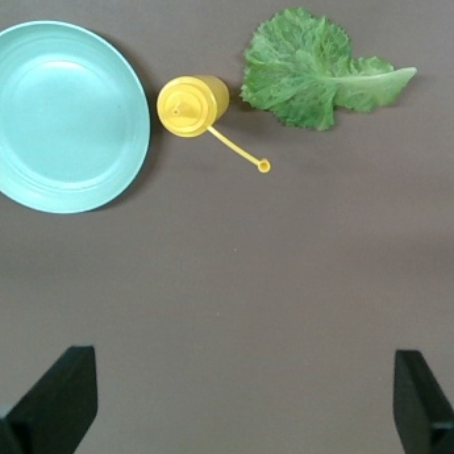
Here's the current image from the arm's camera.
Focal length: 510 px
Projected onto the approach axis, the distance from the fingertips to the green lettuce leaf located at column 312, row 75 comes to 0.370 m.
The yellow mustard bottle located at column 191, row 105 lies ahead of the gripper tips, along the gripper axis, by 0.242 m.
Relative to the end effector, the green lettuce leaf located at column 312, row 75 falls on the right.
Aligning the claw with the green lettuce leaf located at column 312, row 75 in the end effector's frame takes 0.044 m to the right and 0.120 m up.
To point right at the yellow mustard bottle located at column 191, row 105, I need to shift 0.058 m to the left and 0.086 m up.
